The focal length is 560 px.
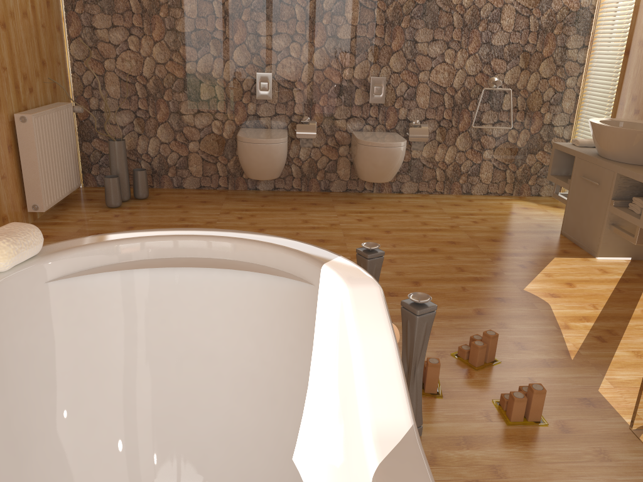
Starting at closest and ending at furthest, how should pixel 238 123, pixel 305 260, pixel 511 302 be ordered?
pixel 305 260, pixel 511 302, pixel 238 123

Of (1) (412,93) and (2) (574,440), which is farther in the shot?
(1) (412,93)

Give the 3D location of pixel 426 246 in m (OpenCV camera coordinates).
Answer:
(0.65, 0.04, 3.45)

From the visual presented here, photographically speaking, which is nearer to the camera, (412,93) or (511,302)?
(511,302)

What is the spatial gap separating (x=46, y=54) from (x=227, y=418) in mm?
3318

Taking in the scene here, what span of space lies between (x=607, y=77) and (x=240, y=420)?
3.98m

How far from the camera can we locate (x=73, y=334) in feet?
4.29

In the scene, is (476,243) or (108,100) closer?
(476,243)

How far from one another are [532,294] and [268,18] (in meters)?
2.74

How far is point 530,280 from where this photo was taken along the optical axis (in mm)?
3000

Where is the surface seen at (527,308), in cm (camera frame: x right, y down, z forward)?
(99, 32, 268)

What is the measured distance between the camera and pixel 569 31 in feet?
14.1

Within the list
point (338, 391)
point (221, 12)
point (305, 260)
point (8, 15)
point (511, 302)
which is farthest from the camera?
point (221, 12)

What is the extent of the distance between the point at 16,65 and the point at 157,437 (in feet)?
9.31

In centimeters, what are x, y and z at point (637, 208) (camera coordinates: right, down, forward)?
(175, -18, 309)

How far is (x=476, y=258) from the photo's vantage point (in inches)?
130

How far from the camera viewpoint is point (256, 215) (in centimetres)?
392

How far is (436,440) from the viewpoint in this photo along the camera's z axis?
1.75 m

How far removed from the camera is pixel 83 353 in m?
1.33

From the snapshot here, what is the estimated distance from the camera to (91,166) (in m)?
4.40

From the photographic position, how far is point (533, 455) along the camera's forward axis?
170 cm

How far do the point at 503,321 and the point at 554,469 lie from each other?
3.11 ft

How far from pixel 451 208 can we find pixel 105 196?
2.55 m
